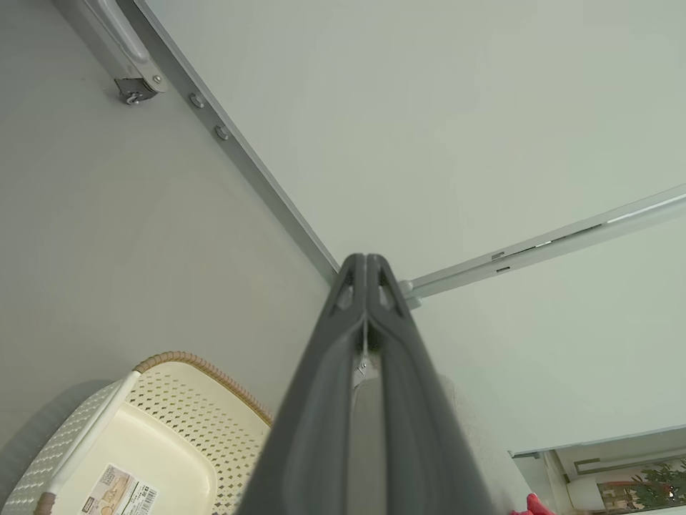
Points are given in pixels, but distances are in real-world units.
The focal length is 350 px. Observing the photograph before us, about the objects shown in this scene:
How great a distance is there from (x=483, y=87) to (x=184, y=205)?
2.042 ft

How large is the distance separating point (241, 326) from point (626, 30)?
88.8cm

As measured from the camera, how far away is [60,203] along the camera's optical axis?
492mm

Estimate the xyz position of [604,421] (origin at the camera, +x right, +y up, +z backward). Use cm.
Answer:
(95.9, -60.4, -123.5)

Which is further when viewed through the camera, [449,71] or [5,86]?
[449,71]

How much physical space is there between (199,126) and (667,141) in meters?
0.995

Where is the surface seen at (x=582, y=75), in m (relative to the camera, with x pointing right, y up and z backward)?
(0.447, 0.339, -0.613)

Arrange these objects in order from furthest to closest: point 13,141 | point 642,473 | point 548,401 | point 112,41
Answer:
1. point 642,473
2. point 548,401
3. point 112,41
4. point 13,141

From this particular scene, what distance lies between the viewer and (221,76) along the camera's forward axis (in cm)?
71.2

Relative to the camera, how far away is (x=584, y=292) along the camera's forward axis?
2.995 feet

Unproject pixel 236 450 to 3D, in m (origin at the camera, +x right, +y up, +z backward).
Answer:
(-0.159, -0.288, -0.528)

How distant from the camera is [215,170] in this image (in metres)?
0.788

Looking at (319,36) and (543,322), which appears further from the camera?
(543,322)

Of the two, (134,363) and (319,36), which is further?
(319,36)

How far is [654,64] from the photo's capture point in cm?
58.2

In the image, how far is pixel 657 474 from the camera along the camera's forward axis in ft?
12.540

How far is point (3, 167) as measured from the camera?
0.445m

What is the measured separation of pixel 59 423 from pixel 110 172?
0.373 metres

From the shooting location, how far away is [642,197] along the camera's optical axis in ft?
2.427

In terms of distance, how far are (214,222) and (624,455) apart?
538.1 cm

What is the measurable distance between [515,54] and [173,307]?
75.2cm

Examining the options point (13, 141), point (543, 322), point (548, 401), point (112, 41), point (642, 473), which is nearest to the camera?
point (13, 141)

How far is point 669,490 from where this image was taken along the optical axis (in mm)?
3633
